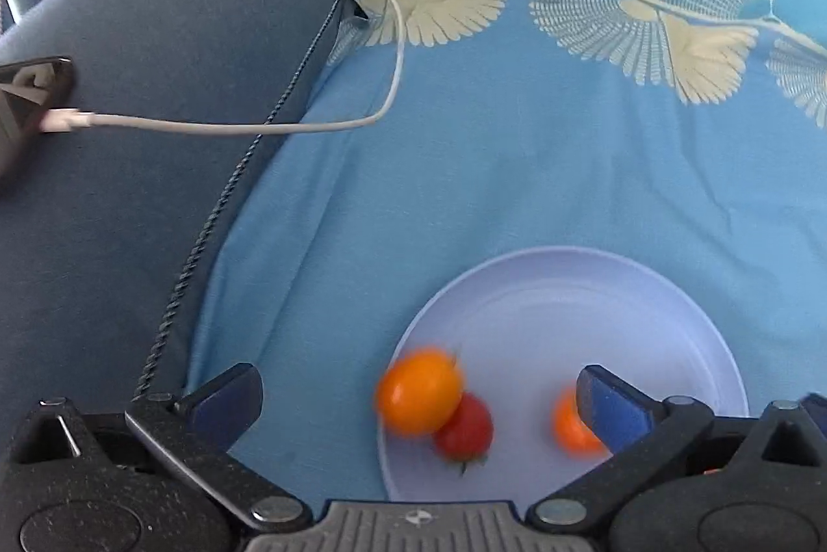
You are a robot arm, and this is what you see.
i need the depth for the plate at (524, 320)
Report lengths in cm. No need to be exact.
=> 26 cm
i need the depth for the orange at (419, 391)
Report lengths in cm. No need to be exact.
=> 19 cm
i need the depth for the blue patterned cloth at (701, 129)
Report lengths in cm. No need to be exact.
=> 36 cm
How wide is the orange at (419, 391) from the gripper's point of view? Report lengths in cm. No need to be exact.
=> 4 cm
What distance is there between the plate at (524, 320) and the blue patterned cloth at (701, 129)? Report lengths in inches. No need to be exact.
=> 10 in
